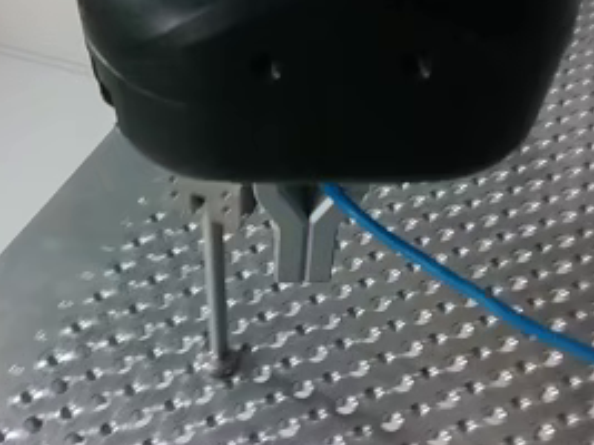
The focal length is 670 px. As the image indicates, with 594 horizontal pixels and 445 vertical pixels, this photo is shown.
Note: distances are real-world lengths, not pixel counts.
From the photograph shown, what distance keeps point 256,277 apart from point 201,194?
128 millimetres

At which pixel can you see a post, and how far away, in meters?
(216,285), 0.265 meters

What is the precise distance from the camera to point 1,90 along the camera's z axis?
156.9 cm

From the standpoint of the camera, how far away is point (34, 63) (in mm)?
1653

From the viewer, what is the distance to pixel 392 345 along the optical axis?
322 millimetres

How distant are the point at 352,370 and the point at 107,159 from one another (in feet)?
0.647

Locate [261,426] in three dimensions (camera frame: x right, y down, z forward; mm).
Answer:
(-15, 87, 288)

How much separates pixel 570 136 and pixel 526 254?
0.113 meters

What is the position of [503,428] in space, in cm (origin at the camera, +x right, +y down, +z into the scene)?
(8.8, 8.8, 29.6)

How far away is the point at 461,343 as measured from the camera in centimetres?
32.5

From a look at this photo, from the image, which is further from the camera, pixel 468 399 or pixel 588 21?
pixel 588 21

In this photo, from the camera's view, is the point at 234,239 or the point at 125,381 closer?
the point at 125,381

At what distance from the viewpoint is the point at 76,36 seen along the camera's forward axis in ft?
5.088

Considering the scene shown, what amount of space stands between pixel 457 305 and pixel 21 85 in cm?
149.5

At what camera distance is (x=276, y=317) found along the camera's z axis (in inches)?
12.93

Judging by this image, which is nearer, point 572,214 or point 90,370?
point 90,370

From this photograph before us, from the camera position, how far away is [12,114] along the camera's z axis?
1.512 meters

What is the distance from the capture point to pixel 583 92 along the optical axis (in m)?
0.477
